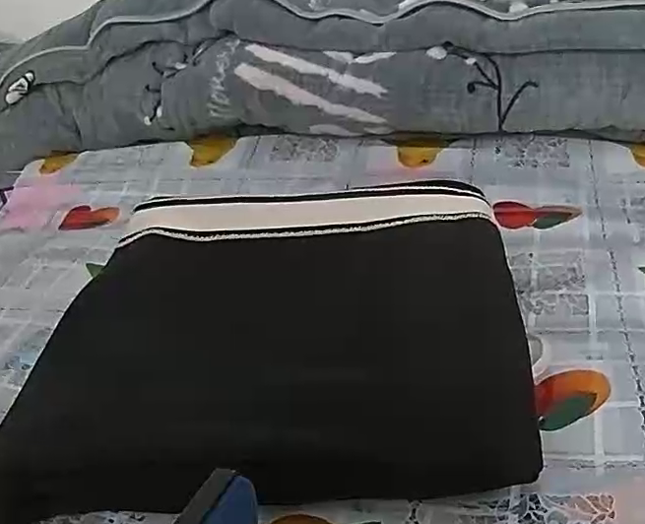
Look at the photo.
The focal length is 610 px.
At what distance from the camera does pixel (35, 350) appear? (in millimeters) Answer: 456 mm
How far apart, point to point, are pixel (55, 94) and pixel (270, 312)? (in millimeters) Answer: 620 mm
From the camera's point of view, which is nearer: pixel (251, 168) or pixel (114, 382)? Answer: pixel (114, 382)
Which is farther from the spot the photo was taken from, pixel (270, 312) or pixel (55, 94)? Answer: pixel (55, 94)
Which sits closer to the camera, pixel (489, 162) or pixel (523, 496), in this frame? Answer: pixel (523, 496)
